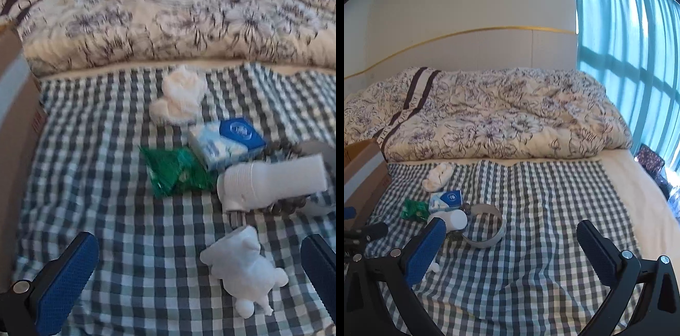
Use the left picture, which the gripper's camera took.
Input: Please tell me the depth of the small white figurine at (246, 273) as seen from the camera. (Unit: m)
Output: Depth: 0.169 m.
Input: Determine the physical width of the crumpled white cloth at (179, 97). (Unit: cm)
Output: About 4.8 cm, judging by the image.
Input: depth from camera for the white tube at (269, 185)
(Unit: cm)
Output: 20.2 cm or so.
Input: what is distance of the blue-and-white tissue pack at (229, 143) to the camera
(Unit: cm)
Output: Around 24.3 cm.
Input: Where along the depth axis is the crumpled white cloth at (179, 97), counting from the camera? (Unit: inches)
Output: That's 10.4 in.
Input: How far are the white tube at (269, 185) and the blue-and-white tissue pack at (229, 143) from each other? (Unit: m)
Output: Close to 0.063 m.
